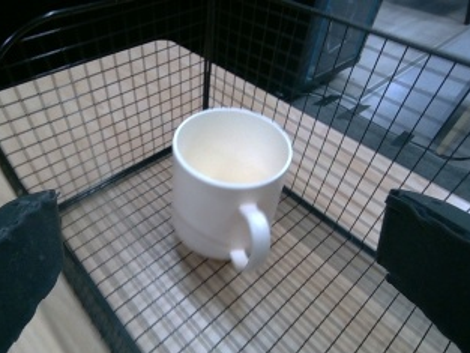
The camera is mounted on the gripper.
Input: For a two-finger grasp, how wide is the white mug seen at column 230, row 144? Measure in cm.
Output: 7.3 cm
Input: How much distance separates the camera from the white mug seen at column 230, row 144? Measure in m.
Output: 0.269 m
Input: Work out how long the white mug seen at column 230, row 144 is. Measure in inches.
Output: 4.5 in
